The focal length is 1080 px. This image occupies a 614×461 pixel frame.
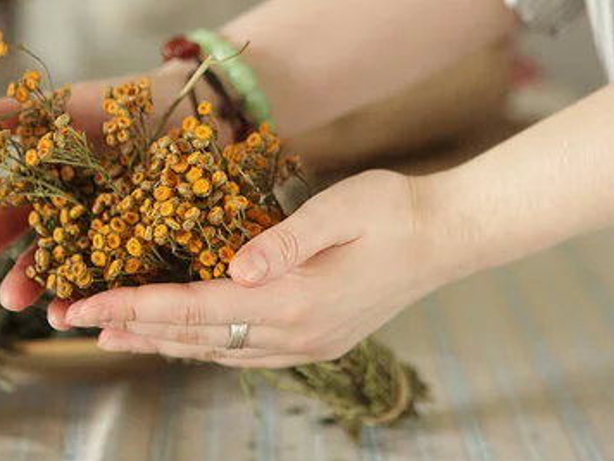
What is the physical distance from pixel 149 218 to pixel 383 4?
36cm

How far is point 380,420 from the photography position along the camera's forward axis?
866 mm

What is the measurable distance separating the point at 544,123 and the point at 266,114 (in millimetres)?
227

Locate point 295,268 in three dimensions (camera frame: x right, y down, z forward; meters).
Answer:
(-0.01, 0.02, 0.69)

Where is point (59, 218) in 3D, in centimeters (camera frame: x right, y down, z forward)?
(-16, -1, 71)

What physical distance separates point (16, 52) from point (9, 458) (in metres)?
1.12

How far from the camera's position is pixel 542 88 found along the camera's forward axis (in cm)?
178

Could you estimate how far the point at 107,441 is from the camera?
83cm

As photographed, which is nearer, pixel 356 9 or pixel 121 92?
pixel 121 92

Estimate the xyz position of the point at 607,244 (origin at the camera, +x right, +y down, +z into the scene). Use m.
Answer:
(0.34, 0.02, 1.24)

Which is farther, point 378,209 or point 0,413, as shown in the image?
point 0,413

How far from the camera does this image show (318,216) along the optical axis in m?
0.67

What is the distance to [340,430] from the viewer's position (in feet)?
2.88

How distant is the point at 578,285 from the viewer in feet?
3.77

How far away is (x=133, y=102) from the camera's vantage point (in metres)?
0.69

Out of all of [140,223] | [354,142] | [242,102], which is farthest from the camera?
[354,142]

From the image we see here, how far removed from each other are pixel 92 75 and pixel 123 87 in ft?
4.22

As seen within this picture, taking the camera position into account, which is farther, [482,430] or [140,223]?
[482,430]

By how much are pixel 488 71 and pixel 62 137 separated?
0.82 m

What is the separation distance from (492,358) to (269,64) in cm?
34

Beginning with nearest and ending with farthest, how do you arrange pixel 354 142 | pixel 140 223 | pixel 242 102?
pixel 140 223 < pixel 242 102 < pixel 354 142

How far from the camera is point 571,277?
1167mm

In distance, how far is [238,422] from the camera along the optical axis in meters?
0.90
